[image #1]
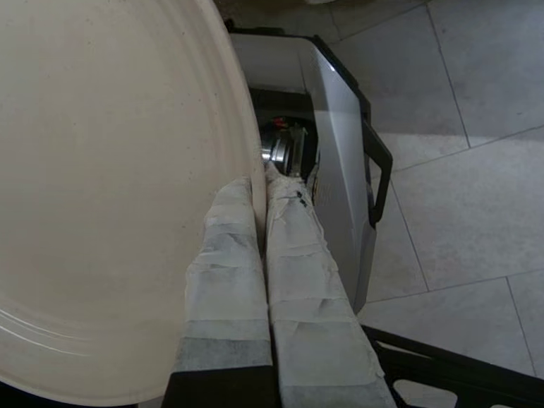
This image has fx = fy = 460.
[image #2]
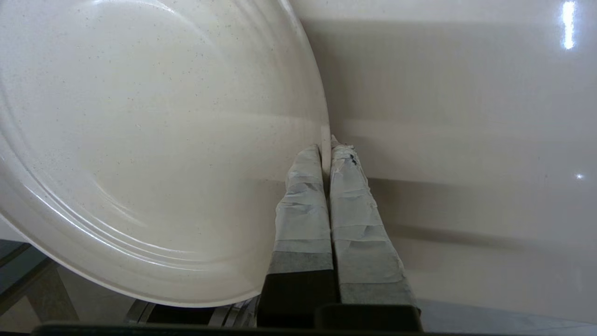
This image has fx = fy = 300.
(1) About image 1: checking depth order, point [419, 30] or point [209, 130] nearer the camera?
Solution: point [209, 130]
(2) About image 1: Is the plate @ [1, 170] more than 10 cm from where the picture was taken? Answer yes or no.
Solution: yes
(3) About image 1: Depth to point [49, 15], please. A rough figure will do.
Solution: approx. 14 cm
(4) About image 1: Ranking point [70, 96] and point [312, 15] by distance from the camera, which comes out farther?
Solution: point [312, 15]
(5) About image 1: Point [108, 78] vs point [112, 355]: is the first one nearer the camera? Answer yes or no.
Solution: yes
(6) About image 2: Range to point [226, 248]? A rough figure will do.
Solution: approx. 19 cm
